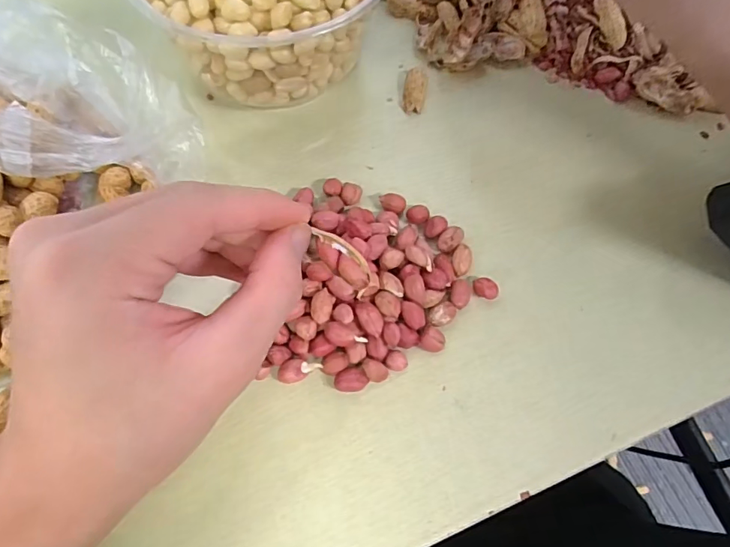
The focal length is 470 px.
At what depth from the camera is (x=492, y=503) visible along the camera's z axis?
0.200m

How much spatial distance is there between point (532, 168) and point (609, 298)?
7.8 cm

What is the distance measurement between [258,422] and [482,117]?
205 mm

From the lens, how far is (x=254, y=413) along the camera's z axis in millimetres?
205

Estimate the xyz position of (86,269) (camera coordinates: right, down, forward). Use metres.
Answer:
(-0.072, -0.001, 0.117)

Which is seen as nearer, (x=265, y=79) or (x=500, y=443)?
(x=500, y=443)

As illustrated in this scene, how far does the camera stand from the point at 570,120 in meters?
0.279

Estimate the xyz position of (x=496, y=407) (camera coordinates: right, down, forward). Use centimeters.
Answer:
(5.8, 5.9, 21.5)

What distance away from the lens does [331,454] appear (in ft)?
0.659

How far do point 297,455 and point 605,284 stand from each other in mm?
169

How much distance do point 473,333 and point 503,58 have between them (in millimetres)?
173

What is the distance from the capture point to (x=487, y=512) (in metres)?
0.199

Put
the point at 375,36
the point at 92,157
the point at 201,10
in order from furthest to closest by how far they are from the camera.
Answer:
1. the point at 375,36
2. the point at 201,10
3. the point at 92,157

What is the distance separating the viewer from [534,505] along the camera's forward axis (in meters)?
0.363

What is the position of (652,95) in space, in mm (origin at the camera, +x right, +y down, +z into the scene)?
(163, -102, 285)

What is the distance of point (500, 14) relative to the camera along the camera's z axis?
0.956 ft

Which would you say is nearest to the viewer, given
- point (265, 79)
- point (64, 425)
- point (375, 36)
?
point (64, 425)

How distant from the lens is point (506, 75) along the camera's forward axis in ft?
0.954

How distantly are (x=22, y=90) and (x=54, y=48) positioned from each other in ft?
0.082

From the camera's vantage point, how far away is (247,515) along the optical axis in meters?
0.190

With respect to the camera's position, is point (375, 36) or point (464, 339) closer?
point (464, 339)

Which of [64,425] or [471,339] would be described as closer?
[64,425]

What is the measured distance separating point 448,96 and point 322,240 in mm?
153
